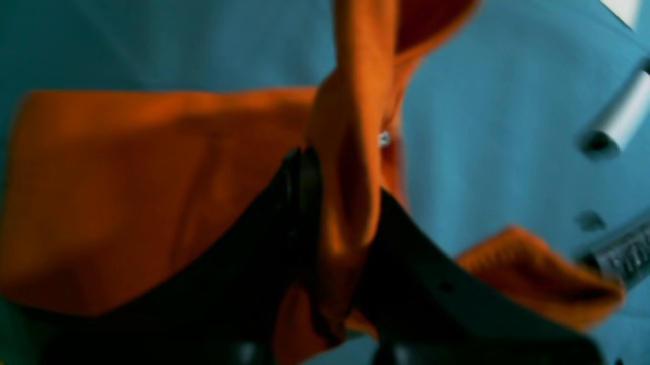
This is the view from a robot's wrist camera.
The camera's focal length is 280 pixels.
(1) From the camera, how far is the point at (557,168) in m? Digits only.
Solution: 0.23
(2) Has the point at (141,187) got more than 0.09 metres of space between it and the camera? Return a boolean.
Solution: true
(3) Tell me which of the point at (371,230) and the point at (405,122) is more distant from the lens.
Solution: point at (405,122)
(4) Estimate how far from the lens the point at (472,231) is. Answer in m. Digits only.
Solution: 0.22
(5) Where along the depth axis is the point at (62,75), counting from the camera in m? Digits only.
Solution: 0.20
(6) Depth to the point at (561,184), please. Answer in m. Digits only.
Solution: 0.23
